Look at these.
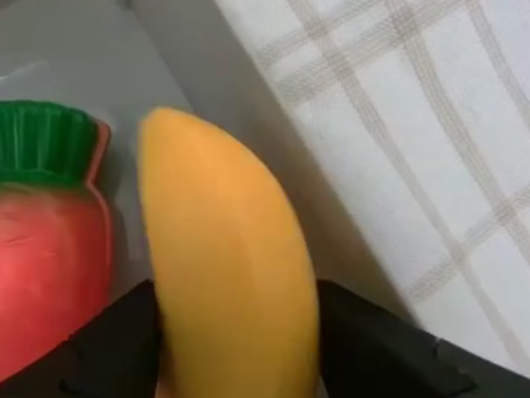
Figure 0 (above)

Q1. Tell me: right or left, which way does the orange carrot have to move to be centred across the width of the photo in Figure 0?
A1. Right

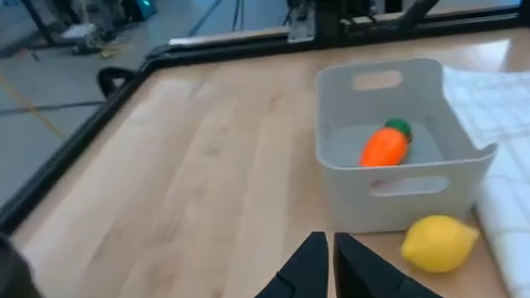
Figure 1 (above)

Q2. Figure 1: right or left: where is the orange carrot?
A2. Right

